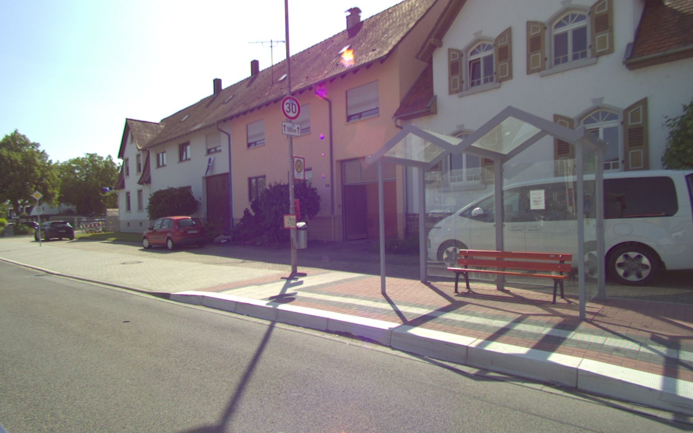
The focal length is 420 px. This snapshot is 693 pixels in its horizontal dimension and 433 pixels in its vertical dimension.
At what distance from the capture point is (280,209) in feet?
52.7

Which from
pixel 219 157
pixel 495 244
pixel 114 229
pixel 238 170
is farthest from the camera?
pixel 114 229

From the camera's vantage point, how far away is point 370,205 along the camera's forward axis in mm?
19220

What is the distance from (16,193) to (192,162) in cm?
3422

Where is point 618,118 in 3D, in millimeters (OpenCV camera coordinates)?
(6665, -2345, 10742)

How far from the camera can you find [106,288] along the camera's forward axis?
968 cm

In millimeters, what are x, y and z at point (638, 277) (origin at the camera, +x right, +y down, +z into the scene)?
(5027, 1022, 7588)

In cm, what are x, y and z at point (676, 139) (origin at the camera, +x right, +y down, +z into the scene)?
(728, -165, 976)

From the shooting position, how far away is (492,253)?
7.41 meters

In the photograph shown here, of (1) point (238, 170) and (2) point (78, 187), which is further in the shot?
(2) point (78, 187)

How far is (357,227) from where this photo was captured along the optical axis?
60.4 feet

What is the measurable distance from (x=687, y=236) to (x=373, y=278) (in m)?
5.48

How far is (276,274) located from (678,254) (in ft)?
25.7

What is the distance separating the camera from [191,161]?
2744 cm

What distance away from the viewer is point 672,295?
6904 mm

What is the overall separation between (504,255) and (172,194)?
22.4 metres

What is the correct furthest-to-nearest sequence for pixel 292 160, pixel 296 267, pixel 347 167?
1. pixel 292 160
2. pixel 347 167
3. pixel 296 267

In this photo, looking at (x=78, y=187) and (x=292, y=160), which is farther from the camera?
(x=78, y=187)

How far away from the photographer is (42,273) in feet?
42.1

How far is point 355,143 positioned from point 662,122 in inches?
381

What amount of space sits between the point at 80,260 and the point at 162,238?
328 cm

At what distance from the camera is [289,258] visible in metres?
13.8

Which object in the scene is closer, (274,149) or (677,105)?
(677,105)
